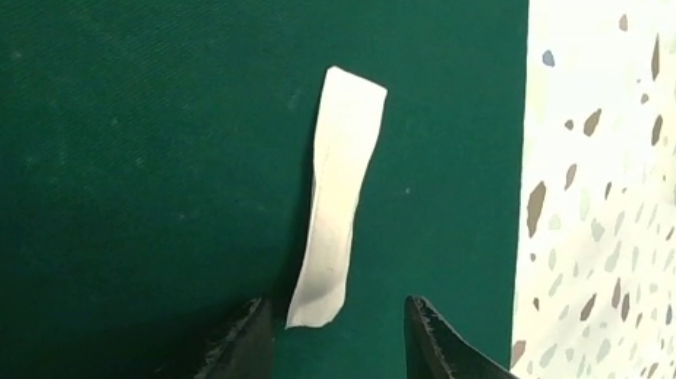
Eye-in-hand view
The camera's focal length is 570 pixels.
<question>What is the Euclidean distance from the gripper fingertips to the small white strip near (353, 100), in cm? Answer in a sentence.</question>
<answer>Measured at the fingertips, my distance to the small white strip near (353, 100) is 5.6 centimetres.</answer>
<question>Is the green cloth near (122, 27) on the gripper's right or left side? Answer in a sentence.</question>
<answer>Compared with the jaws, the green cloth near (122, 27) is off to the left.</answer>
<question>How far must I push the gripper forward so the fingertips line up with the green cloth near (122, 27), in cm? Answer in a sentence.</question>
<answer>In the pointing direction, the distance still to close between the jaws and the green cloth near (122, 27) is 1.9 centimetres.</answer>
